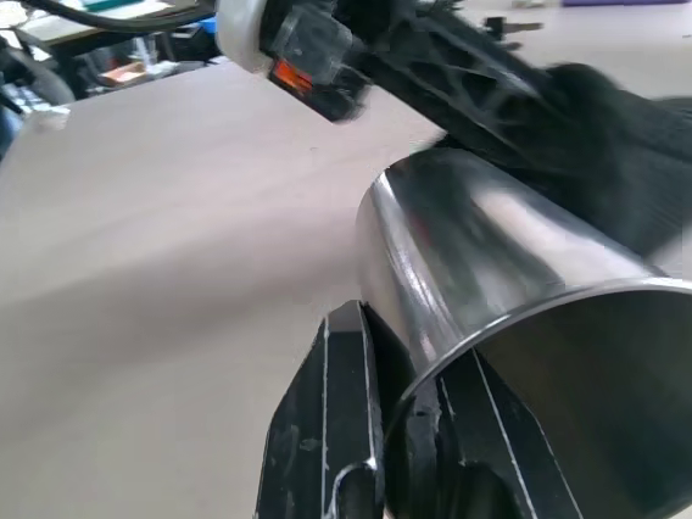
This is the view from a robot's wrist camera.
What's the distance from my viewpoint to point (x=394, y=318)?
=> about 7.4cm
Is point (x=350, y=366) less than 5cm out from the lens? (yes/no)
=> no
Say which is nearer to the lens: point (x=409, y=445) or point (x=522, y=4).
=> point (x=409, y=445)
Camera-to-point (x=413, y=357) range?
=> about 6.7cm
